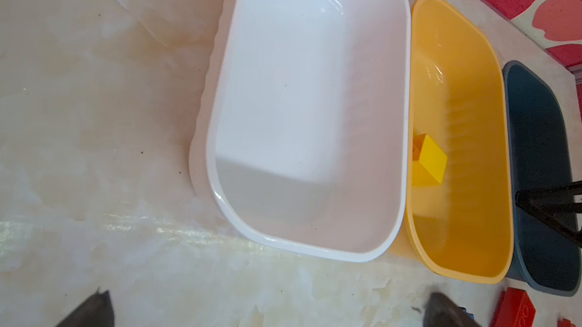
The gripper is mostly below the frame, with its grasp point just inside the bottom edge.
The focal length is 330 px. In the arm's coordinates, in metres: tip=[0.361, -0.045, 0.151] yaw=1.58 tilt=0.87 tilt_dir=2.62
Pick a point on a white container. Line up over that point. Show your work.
White container: at (299, 149)
Where the gripper would land: (151, 257)
Gap right in the image ≈ 0.117 m
Gap up in the image ≈ 0.074 m
Image right, in the arm's axes = (cos(yaw), sin(yaw)) = (cos(1.58), sin(1.58)) = (-0.009, 1.000)
Image up, in the arm's axes = (-sin(yaw), cos(yaw)) = (-1.000, -0.009)
Move = gap right * image right + gap up * image up = 0.117 * (-0.009, 1.000) + 0.074 * (-1.000, -0.009) = (-0.075, 0.116) m
New position = tip + move = (0.361, -0.045) + (-0.075, 0.116) = (0.286, 0.071) m
Distance to move = sqrt((-0.075)^2 + 0.116^2) = 0.138 m
Lined up already (within 0.02 m)? 0.138 >= 0.02, so no
